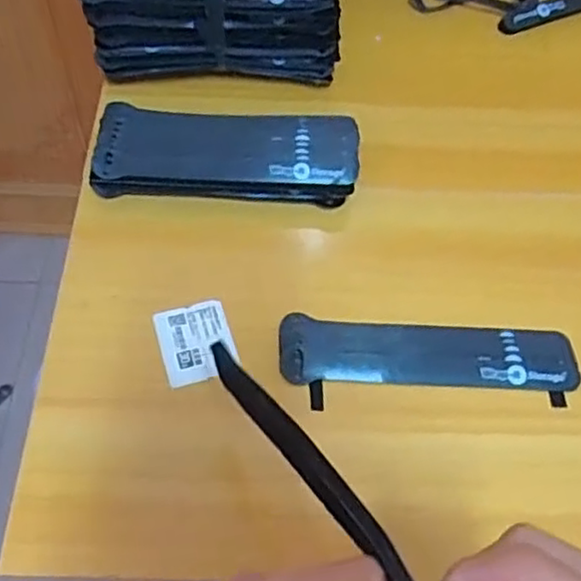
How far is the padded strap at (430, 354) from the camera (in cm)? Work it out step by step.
Opposite edges: (279, 360), (580, 381)
True size ~ 20.6 cm
Apparent size = sqrt((580 - 279)**2 + (381 - 360)**2) = 302 px
Focal length ~ 680 px
Distance = focal length * true size / apparent size = 680 * 20.6 / 302 = 46.4 cm
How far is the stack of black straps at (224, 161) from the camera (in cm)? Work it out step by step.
Opposite edges: (93, 149), (358, 161)
True size ~ 21.0 cm
Apparent size = sqrt((358 - 93)**2 + (161 - 149)**2) = 265 px
Distance = focal length * true size / apparent size = 680 * 21.0 / 265 = 53.9 cm
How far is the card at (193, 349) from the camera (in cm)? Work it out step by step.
Opposite edges: (185, 306), (205, 381)
True size ~ 5.4 cm
Apparent size = sqrt((205 - 185)**2 + (381 - 306)**2) = 78 px
Distance = focal length * true size / apparent size = 680 * 5.4 / 78 = 47.1 cm
